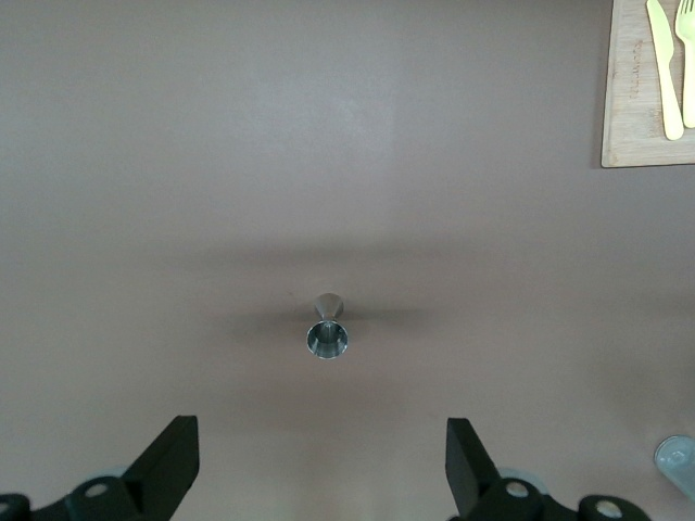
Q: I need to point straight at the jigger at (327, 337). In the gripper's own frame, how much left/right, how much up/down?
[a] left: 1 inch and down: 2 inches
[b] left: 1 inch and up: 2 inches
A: [a] left: 1 inch and down: 2 inches
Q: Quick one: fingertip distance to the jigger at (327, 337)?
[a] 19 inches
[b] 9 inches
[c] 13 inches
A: [c] 13 inches
